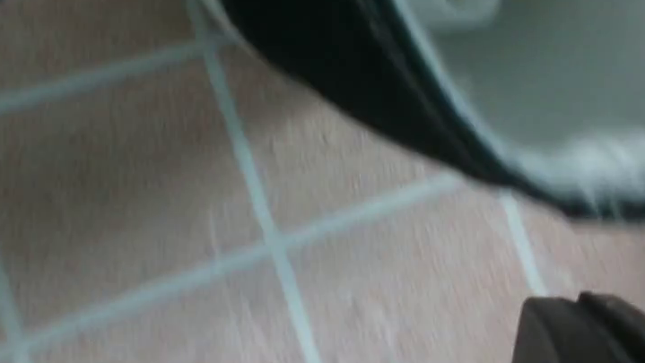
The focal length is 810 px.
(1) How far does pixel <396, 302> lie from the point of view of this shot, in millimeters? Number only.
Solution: 156
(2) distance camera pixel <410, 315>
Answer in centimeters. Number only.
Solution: 15.7
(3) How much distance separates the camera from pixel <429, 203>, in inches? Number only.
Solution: 6.4
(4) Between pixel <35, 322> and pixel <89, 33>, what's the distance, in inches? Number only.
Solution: 2.1
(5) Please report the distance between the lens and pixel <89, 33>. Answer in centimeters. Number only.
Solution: 14.8
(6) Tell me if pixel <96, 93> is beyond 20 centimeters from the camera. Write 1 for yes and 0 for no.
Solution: 0
